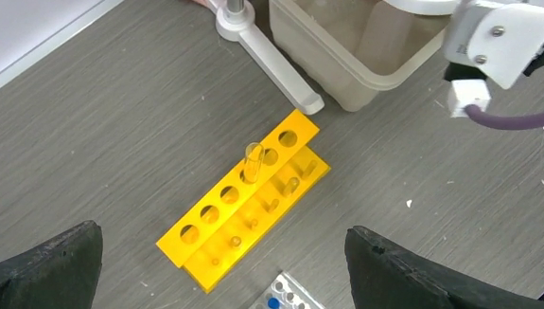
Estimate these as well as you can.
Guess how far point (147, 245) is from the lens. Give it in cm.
52.9 cm.

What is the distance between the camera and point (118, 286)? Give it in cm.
51.1 cm.

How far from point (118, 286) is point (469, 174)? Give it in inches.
19.6 in.

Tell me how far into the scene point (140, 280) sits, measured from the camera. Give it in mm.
516 mm.

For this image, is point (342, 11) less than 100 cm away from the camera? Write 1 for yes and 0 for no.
1

